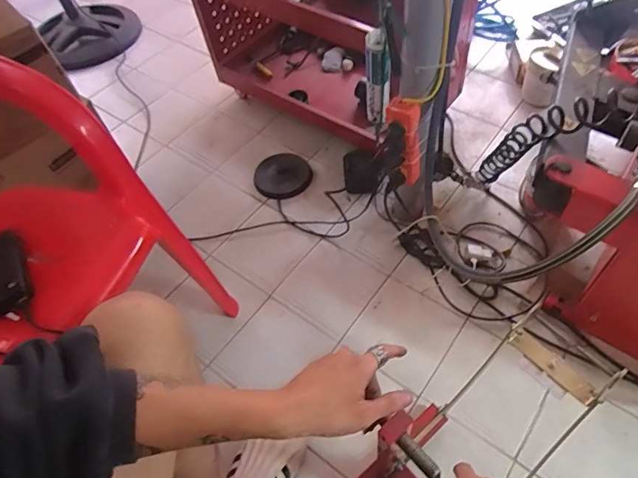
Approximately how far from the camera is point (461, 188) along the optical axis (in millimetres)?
1238

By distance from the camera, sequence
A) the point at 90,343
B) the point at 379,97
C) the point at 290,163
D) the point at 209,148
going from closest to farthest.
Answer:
the point at 90,343 → the point at 379,97 → the point at 290,163 → the point at 209,148

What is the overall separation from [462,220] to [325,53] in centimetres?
82.5

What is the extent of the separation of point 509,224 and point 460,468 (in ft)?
2.647

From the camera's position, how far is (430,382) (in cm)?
92.8

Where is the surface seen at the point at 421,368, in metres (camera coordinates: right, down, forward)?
(0.217, 0.273, 0.945)

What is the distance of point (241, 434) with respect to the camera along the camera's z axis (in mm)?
438

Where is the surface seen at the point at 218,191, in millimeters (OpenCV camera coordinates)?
(-293, -141, 1375)

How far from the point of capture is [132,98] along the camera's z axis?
5.623ft

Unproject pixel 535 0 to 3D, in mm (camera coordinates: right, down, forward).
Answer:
(894, -985, 1808)

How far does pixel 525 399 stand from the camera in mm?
864

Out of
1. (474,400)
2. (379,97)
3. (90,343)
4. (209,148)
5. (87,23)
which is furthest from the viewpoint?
(87,23)

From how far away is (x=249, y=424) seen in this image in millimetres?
438

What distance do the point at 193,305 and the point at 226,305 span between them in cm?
9.6

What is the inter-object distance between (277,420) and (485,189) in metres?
0.978

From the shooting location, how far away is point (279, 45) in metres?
1.696

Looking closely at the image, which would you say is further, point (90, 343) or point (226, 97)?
point (226, 97)

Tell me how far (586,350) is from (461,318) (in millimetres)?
269

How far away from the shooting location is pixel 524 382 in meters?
0.871

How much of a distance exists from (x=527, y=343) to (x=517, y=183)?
2.226 feet

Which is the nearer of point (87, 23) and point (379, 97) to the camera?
point (379, 97)

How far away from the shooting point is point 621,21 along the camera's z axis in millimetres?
994

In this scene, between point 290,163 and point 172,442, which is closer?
point 172,442
